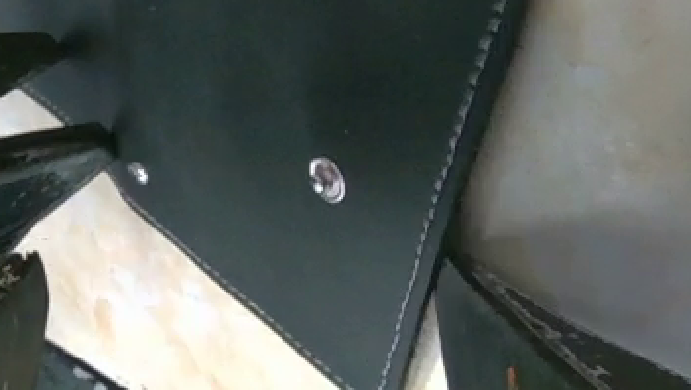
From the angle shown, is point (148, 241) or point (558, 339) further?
point (148, 241)

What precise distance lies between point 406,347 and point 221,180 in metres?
0.053

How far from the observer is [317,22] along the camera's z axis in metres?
0.140

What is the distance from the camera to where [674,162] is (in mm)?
115

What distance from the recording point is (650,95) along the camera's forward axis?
4.45 inches

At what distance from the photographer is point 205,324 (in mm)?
236

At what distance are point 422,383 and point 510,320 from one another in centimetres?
6.6

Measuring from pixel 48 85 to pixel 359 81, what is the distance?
122 mm

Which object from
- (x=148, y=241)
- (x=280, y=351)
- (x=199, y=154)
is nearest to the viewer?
(x=199, y=154)

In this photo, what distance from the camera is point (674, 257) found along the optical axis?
0.121m

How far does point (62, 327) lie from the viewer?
33.1 centimetres

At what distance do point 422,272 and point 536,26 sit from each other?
0.161 feet

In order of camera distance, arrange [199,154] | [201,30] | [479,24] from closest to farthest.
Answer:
[479,24] < [201,30] < [199,154]

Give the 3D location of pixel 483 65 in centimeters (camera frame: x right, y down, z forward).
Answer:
(1.9, -1.8, 12.2)

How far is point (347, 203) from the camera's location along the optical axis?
0.155 meters

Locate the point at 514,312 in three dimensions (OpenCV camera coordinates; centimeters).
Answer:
(2.2, 1.5, 11.5)

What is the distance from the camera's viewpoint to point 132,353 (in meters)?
0.284

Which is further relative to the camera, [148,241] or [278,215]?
[148,241]

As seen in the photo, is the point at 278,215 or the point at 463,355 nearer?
the point at 463,355

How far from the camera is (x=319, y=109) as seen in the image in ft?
0.490

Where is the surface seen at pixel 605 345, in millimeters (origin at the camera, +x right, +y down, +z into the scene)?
(30, 18, 105)

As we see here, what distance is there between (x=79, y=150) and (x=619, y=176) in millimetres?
127
